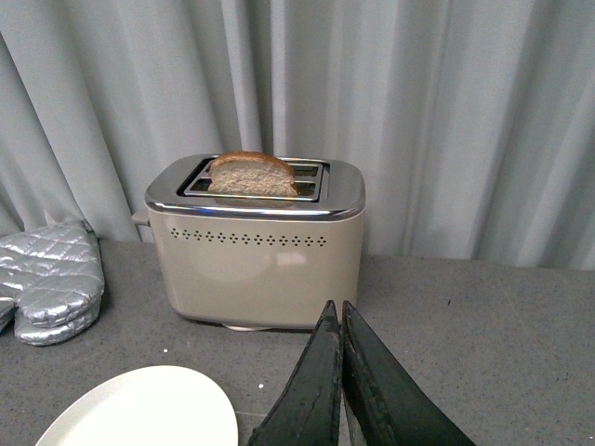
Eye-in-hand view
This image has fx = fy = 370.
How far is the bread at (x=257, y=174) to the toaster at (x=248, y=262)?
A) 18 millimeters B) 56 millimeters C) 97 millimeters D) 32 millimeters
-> C) 97 millimeters
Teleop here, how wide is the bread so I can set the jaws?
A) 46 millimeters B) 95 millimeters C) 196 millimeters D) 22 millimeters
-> A) 46 millimeters
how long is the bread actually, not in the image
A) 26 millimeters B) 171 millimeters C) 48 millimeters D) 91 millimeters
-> D) 91 millimeters
